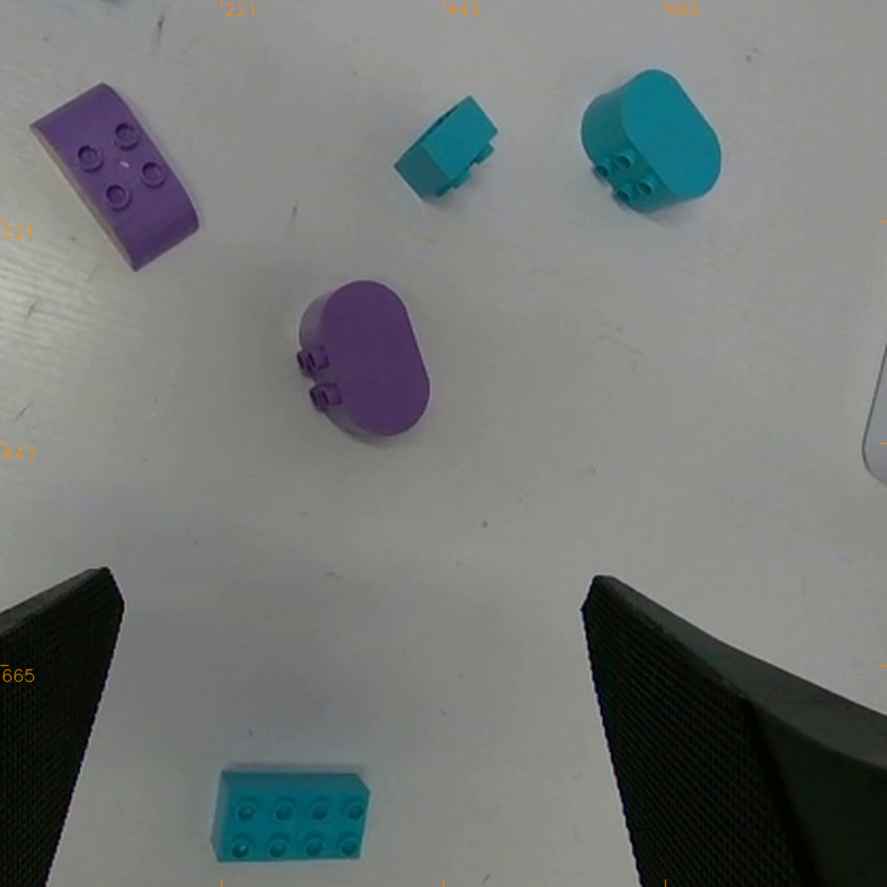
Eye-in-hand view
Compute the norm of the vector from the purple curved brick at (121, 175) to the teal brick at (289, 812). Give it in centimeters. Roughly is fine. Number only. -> 26
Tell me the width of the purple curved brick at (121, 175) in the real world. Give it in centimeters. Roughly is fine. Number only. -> 3
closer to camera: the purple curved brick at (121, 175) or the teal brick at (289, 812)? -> purple curved brick
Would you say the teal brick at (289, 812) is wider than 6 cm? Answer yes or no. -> no
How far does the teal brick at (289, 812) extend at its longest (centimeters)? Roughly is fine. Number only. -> 6
